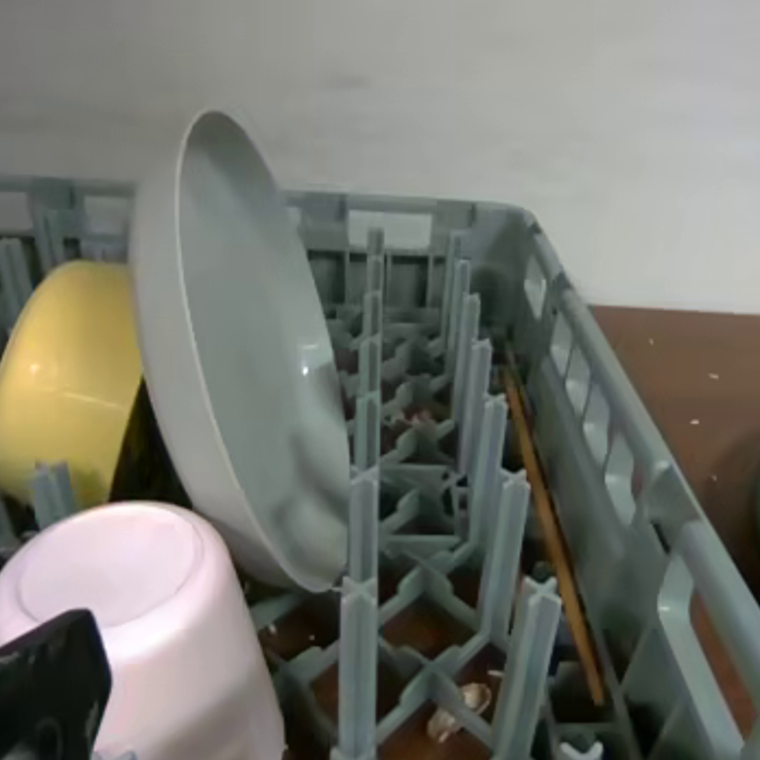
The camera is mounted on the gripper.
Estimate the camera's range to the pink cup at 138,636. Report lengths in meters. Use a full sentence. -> The pink cup at 138,636 appears at a camera distance of 0.176 m.
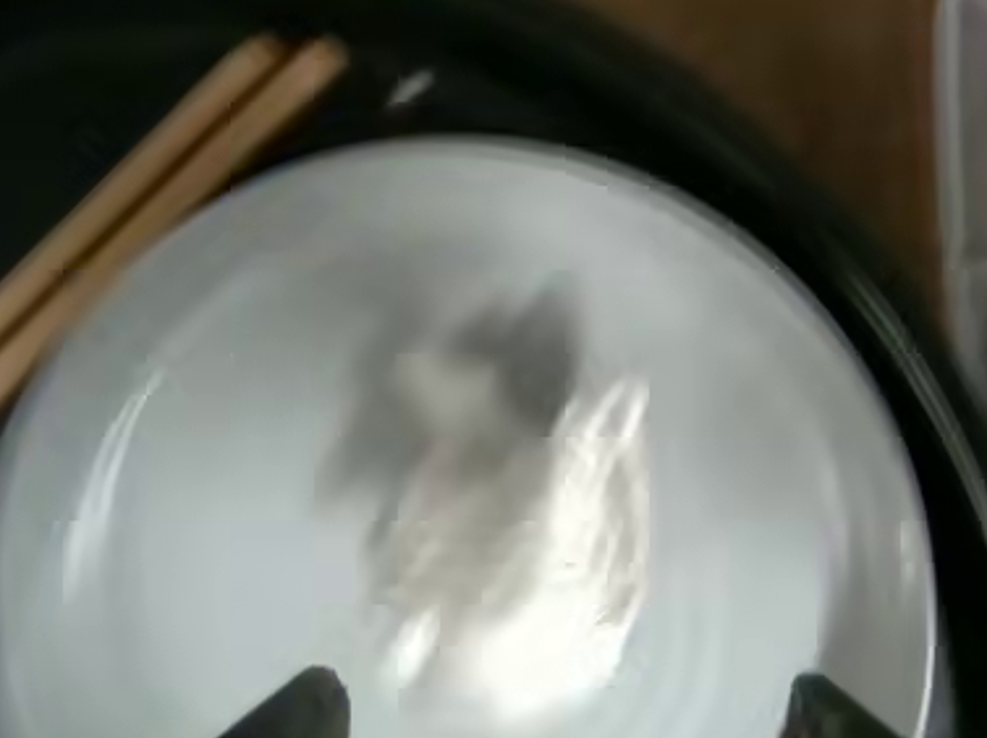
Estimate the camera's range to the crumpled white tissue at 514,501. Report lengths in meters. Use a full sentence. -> The crumpled white tissue at 514,501 appears at a camera distance of 0.179 m.
